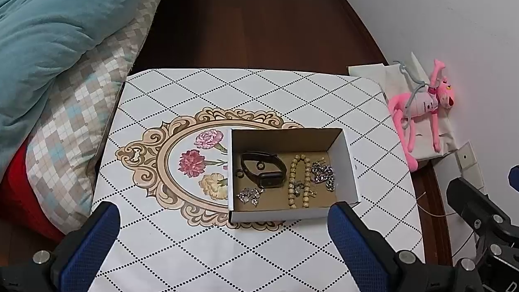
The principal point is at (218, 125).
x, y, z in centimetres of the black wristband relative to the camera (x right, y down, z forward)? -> 6.7, 7.2, 35.6
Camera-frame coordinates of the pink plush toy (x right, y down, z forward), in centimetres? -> 76.4, -12.0, 64.7
